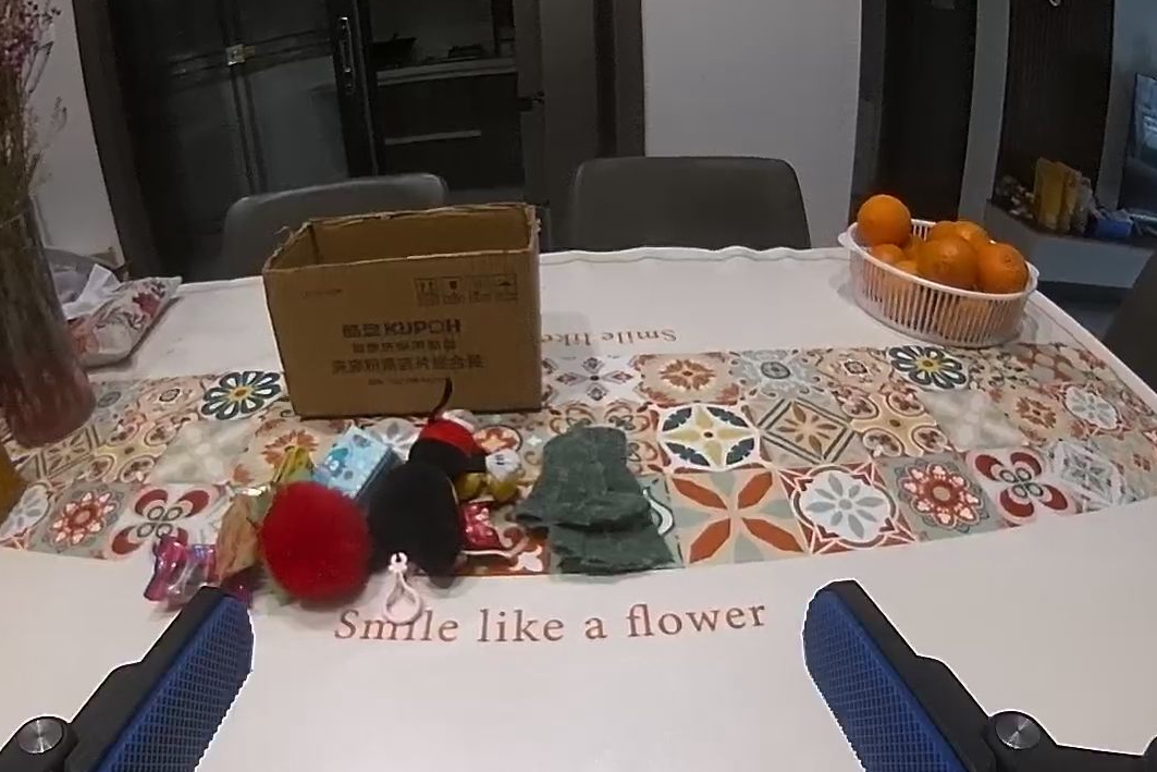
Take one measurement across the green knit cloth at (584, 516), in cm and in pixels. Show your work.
True span ≈ 10.1 cm
Edge pixels: (555, 438), (607, 574)
Apparent span = √((607 − 555)² + (574 − 438)²) = 146 px
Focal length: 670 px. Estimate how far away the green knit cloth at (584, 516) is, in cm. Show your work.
Depth = focal length × true span ÷ apparent span = 670 × 10.1 ÷ 146 = 46.3 cm
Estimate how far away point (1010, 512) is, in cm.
43.2
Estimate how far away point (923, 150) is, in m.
2.696
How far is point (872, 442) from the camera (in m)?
0.525
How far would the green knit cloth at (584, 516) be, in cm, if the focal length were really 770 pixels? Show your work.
Depth = focal length × true span ÷ apparent span = 770 × 10.1 ÷ 146 = 53.3 cm
